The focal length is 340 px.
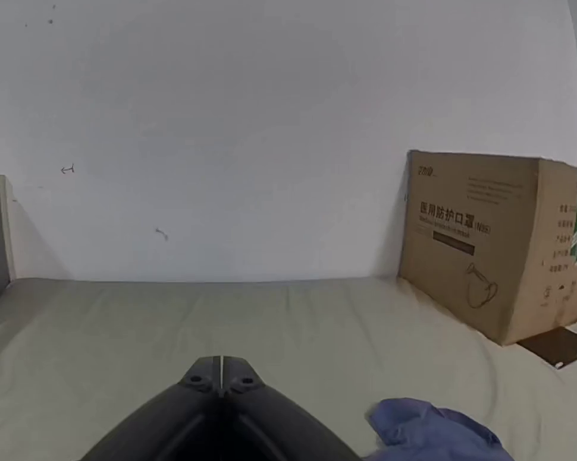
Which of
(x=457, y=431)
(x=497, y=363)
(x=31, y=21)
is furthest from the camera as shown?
(x=31, y=21)

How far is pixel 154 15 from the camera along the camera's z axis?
0.917 m

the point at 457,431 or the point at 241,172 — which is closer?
the point at 457,431

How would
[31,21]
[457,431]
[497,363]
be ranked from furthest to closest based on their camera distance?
[31,21], [497,363], [457,431]

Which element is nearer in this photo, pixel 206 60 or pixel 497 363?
pixel 497 363

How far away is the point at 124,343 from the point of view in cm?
69.7

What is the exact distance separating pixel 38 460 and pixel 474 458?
67.0 cm

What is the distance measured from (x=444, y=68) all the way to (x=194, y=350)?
138.1cm

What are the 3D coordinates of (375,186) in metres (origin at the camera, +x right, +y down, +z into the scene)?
(0.334, -0.162, 1.263)

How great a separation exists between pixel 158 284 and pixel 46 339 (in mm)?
456

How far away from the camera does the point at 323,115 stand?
1149mm

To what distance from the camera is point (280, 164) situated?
3.766 feet

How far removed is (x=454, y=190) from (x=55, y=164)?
4.380 feet

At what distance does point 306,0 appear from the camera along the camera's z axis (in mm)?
1036

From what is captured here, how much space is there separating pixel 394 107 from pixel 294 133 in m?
0.418

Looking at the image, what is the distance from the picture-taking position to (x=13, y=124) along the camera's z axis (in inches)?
33.89

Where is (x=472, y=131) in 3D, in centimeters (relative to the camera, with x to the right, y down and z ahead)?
(82.6, -41.5, 133.0)

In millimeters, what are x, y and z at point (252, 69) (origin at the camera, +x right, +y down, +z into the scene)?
(-106, -541, 1049)

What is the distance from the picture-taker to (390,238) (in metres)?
1.332

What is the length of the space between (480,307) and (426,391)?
407mm

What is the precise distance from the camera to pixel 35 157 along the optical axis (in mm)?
913

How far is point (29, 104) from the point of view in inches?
34.01
